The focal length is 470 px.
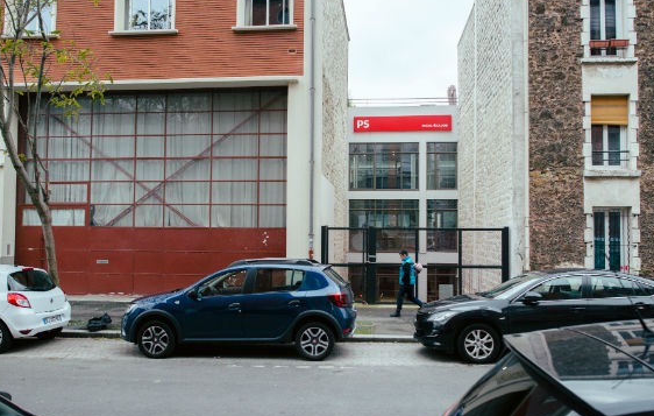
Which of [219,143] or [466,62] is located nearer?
[219,143]

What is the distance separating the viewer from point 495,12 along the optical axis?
15.2 meters

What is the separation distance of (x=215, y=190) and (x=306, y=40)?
521cm

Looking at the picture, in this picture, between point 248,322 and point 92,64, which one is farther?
point 92,64

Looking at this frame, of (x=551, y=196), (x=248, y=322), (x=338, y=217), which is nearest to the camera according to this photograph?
(x=248, y=322)

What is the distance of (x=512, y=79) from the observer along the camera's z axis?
42.0 ft

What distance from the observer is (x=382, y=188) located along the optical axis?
2777 centimetres

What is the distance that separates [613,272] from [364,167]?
20333 mm

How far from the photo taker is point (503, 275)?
43.1ft

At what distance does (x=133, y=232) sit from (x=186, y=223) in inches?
66.4

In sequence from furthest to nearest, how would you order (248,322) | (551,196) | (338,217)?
(338,217) → (551,196) → (248,322)

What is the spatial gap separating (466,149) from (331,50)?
9.52 meters

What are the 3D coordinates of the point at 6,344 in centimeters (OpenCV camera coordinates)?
(-563, 239, 830)

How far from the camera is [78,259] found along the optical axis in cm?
1463

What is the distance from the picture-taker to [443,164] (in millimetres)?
26720

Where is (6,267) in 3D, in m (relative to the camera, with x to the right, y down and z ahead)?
(-5.93, 1.10, 8.76)

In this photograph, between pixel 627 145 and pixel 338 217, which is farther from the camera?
pixel 338 217

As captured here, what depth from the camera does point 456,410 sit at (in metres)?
2.30

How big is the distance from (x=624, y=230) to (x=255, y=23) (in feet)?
39.4

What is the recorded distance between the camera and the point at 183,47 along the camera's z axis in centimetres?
1412

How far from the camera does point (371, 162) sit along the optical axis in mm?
27581

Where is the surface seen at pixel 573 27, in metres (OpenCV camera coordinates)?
(6.66, -4.88, 12.60)

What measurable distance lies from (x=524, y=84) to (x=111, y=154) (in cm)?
1241
